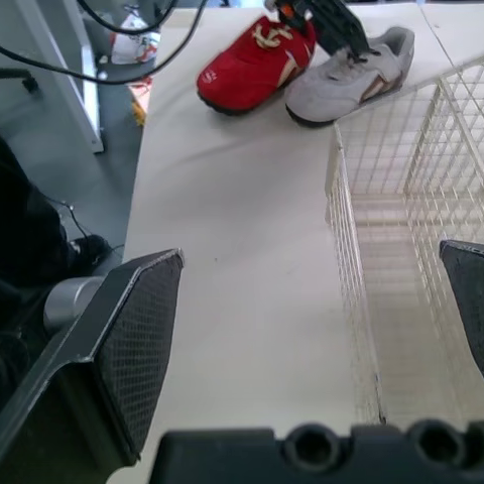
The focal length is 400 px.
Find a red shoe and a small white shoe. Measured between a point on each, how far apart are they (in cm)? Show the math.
Red shoe: at (270, 52), depth ≈ 42.2 cm
Small white shoe: at (333, 88), depth ≈ 41.5 cm
Gap in the image plane ≈ 7.7 cm
Depth gap = 42.2 − 41.5 = 0.7 cm
Distance = √(gap in the image plane² + depth gap²) = √(7.7² + 0.7²) = 7.7 cm
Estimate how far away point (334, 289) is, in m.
0.32
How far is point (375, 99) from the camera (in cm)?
43.8
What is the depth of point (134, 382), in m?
0.07
